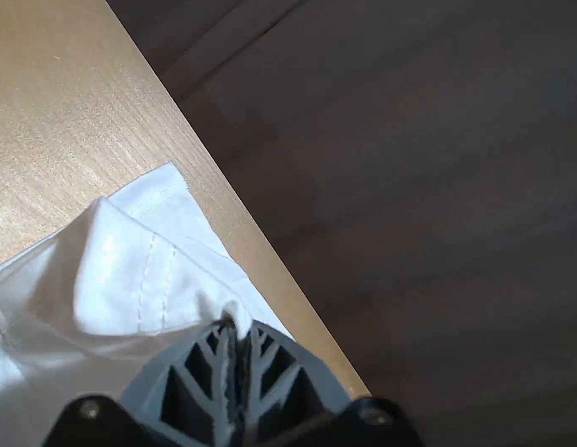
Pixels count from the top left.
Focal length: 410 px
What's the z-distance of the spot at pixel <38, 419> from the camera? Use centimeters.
16.5
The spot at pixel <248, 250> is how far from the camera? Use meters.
0.344
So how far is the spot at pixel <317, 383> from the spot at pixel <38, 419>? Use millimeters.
148
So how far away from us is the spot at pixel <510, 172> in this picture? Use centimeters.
76.3
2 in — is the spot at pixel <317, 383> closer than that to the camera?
no
